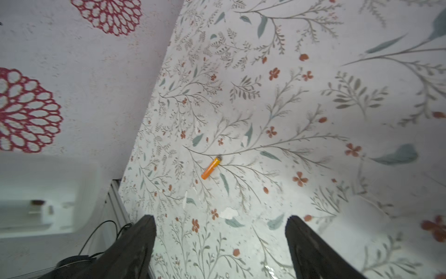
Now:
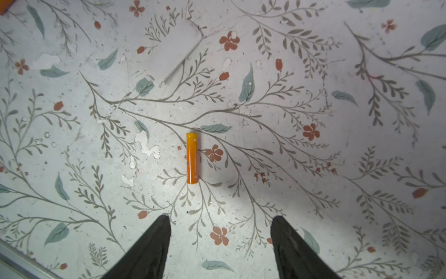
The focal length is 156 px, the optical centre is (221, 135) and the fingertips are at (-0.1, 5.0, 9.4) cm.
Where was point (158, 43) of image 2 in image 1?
[326, 214]
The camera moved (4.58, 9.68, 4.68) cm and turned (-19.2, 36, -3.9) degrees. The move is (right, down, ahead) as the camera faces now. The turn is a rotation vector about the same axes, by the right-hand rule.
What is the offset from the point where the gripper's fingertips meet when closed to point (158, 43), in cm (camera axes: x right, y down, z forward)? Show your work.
Same point in image 1: (326, 214)
Lens distortion: small, but non-square pixels can throw off triangulation
Depth by eye ≈ 14.7 cm
Right of the camera ≈ -5.9 cm
Down from the camera ≈ -8.1 cm
Offset = (right, down, depth) - fingertips = (-5.9, -8.1, 14.7) - (-0.1, 5.0, 9.4) = (-5.8, -13.1, 5.3) cm
Would closing now pinch that exact spot? no
